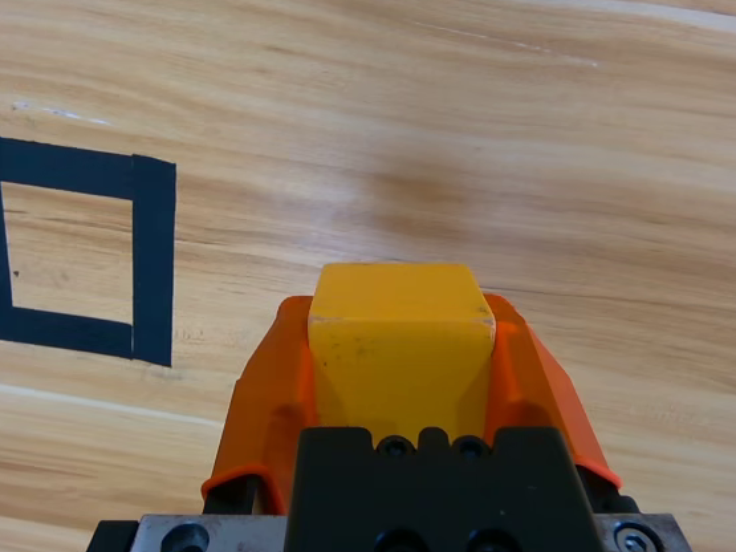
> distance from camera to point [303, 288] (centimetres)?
~24.4 centimetres
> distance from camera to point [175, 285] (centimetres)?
~24.8 centimetres
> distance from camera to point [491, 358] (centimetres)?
~12.1 centimetres
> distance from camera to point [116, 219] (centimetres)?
~24.0 centimetres
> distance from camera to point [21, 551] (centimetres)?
~31.1 centimetres
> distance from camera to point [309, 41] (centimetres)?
~21.0 centimetres
